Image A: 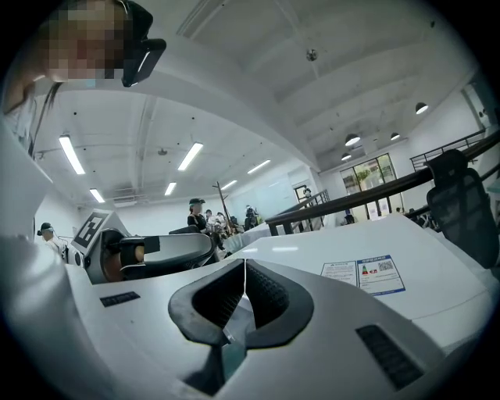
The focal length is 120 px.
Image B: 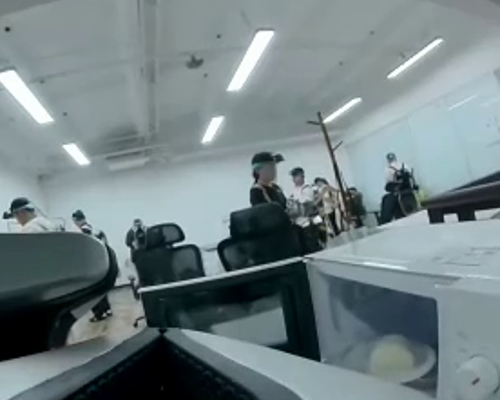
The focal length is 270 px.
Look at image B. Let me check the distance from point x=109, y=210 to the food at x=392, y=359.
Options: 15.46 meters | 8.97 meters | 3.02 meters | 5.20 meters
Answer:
5.20 meters
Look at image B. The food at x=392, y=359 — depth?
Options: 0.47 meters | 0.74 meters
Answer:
0.47 meters
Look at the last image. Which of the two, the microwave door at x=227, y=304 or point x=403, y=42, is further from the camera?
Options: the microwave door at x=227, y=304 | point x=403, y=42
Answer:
point x=403, y=42
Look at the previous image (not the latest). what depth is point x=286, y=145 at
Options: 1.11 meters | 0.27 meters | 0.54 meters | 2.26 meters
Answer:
2.26 meters
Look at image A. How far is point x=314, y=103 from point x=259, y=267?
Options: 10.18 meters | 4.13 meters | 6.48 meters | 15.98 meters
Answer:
4.13 meters
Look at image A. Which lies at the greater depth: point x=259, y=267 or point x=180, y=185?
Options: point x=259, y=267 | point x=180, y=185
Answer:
point x=180, y=185
